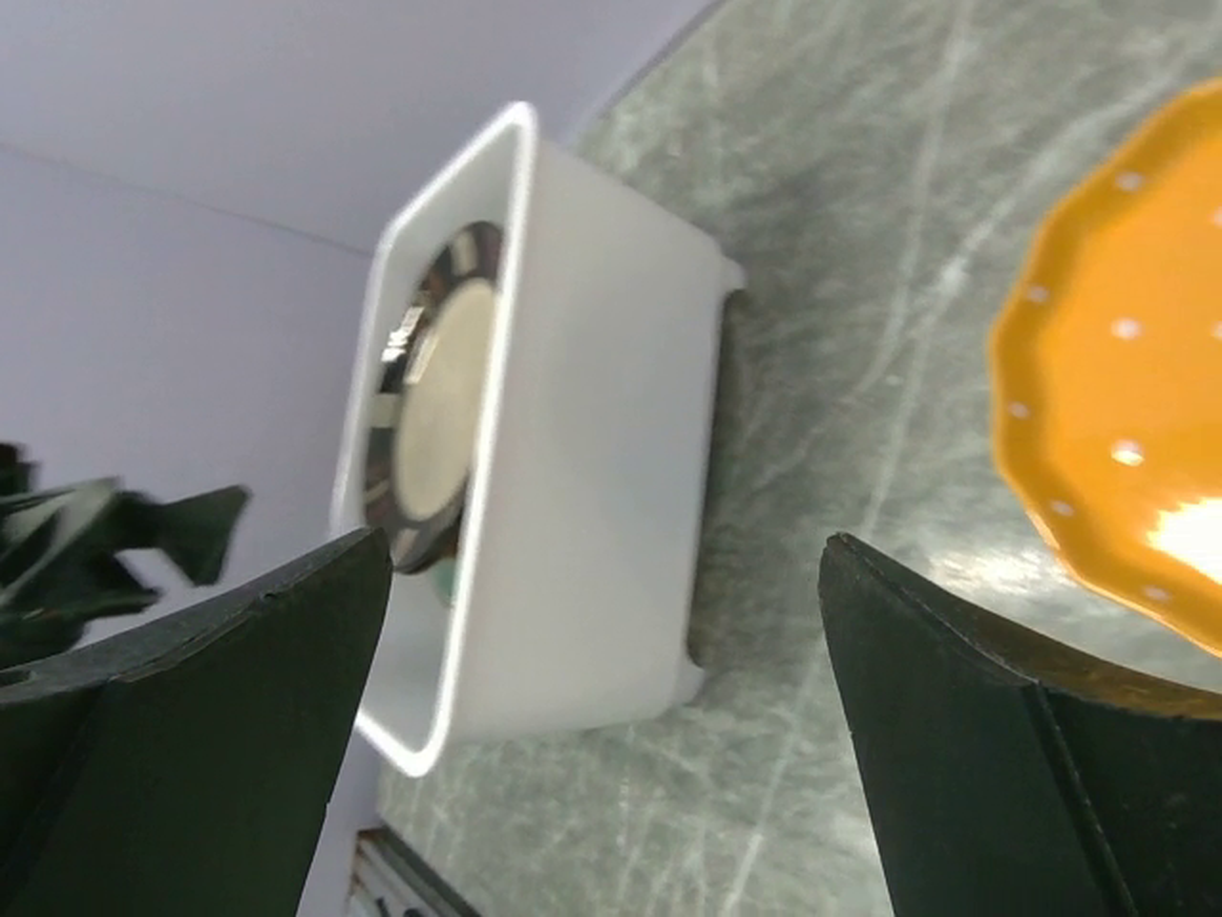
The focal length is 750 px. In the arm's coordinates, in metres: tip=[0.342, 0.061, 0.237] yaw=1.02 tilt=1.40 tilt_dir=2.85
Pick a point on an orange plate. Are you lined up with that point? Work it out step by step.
Orange plate: pixel (1104, 348)
Spot straight below the gripper: (1138, 639)
Gap right in the image ≈ 0.019 m, ignoring height (the point only appears left of the landing spot because of the viewpoint)
Gap up in the image ≈ 0.104 m
Image right, in the arm's axes = (cos(yaw), sin(yaw)) = (cos(1.02), sin(1.02)) = (0.523, 0.852)
Image up, in the arm's axes = (-sin(yaw), cos(yaw)) = (-0.852, 0.523)
Move = gap right × image right + gap up × image up = 0.019 × (0.523, 0.852) + 0.104 × (-0.852, 0.523) = (-0.079, 0.071) m
Target = tip + move = (0.342, 0.061) + (-0.079, 0.071) = (0.263, 0.132) m
Length of the move = √((-0.079)² + 0.071²) = 0.106 m
Lined up (within 0.02 m)? 0.106 ≥ 0.02, so no
